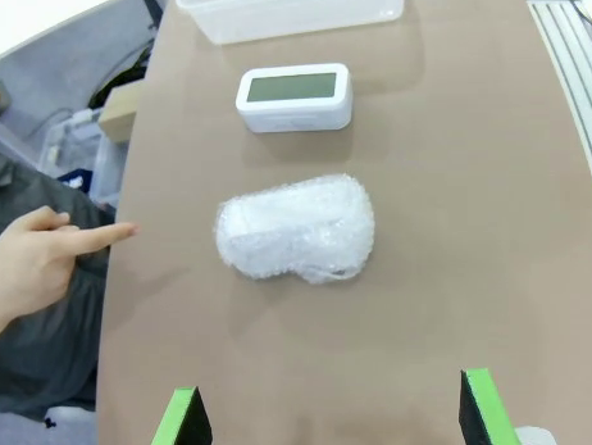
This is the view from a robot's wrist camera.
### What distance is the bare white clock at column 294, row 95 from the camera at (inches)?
Around 21.4 inches.

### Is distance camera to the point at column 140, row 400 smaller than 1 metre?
yes

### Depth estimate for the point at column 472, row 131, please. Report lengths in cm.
Estimated at 52.1 centimetres.

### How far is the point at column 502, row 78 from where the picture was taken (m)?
The camera is 0.543 metres from the point at column 502, row 78.

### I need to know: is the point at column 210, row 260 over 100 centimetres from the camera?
no

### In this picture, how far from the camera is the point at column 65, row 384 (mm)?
It's 611 millimetres away.

